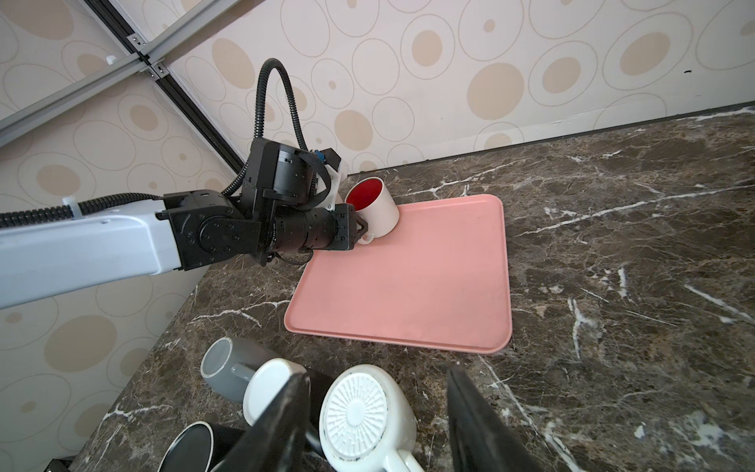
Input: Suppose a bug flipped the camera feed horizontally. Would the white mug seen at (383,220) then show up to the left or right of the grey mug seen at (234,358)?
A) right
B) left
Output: B) left
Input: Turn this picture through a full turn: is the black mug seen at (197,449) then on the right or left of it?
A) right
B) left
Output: B) left
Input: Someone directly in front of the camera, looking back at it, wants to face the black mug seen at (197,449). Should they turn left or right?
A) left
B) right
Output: B) right
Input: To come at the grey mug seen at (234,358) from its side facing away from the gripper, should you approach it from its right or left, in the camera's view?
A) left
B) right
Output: A) left
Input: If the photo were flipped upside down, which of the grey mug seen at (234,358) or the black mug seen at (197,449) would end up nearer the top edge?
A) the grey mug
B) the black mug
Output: B) the black mug
